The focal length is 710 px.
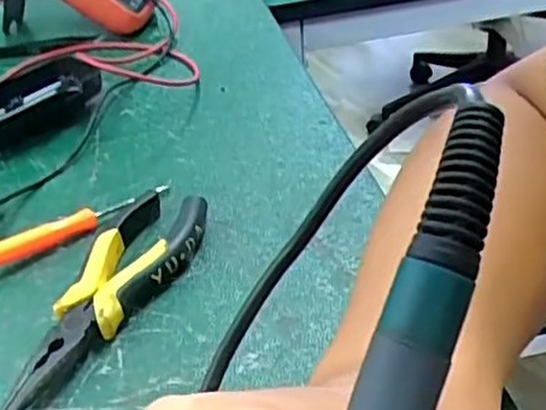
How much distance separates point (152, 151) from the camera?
0.46 m

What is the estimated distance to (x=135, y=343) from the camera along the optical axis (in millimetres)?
321

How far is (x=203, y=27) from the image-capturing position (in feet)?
2.00

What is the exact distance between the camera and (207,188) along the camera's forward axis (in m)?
0.41

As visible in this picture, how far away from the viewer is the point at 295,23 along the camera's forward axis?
682 millimetres

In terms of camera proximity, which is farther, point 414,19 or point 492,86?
point 414,19

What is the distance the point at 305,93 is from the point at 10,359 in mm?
276

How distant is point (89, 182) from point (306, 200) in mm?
133

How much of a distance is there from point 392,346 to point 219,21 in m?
0.55

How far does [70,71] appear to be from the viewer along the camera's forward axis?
52.0 centimetres

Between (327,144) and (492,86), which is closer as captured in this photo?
(492,86)

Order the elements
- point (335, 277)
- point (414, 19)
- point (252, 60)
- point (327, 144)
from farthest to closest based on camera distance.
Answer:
point (414, 19) > point (252, 60) > point (327, 144) > point (335, 277)

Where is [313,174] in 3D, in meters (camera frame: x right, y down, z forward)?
(0.024, -0.018, 0.419)

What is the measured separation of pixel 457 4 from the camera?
2.357ft

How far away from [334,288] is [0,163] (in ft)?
0.81

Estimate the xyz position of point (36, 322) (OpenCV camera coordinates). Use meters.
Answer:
(-0.113, 0.056, 0.335)

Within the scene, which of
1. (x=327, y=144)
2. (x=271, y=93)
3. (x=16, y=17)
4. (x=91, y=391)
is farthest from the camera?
(x=16, y=17)

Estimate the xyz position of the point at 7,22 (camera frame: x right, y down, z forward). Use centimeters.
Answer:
(-24.7, -17.0, 65.2)

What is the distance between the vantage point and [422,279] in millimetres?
120

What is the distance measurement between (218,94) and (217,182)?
4.54 inches

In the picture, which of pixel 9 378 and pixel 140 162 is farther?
pixel 140 162

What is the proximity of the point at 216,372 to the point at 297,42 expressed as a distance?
56.6 cm

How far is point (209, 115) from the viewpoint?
0.49m
